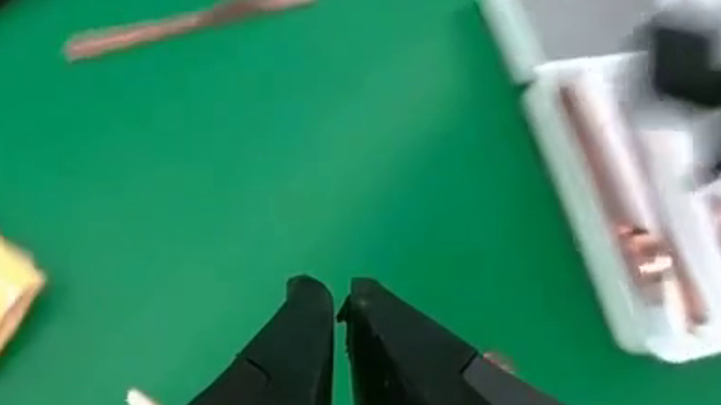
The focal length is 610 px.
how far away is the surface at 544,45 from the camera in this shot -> 617 mm or so.
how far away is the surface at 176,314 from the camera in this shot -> 426 mm or so.
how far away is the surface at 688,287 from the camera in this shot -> 564 mm or so.
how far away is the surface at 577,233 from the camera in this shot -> 552 mm or so.
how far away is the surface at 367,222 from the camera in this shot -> 500 mm or so.
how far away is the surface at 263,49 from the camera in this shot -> 524 mm or so.
